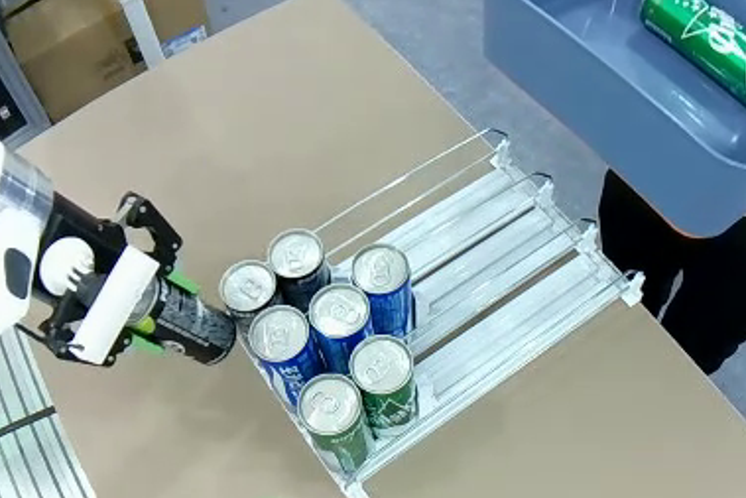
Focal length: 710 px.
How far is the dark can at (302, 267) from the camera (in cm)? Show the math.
Actual size ≈ 4.5 cm
Opposite edges: (278, 277), (325, 259)
Apparent size = √((325 − 278)² + (277 − 259)²) = 50 px
Distance = focal length × actual size ÷ apparent size = 710 × 4.5 ÷ 50 = 63.9 cm
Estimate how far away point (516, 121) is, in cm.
202.2
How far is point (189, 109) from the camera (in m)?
0.86
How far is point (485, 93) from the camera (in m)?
2.06
